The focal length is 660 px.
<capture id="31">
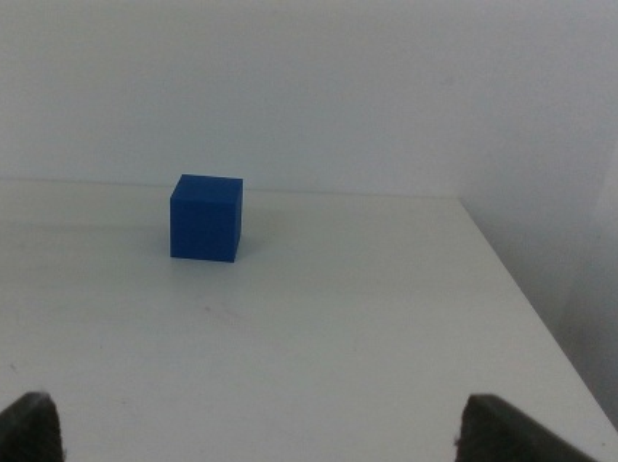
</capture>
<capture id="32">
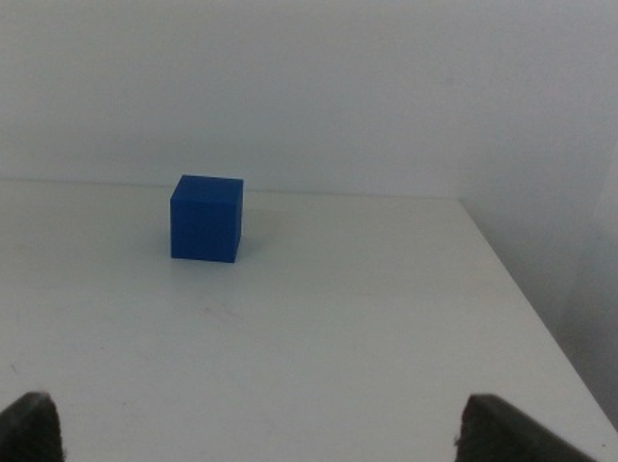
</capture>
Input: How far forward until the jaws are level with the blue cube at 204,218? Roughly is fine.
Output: 369 mm
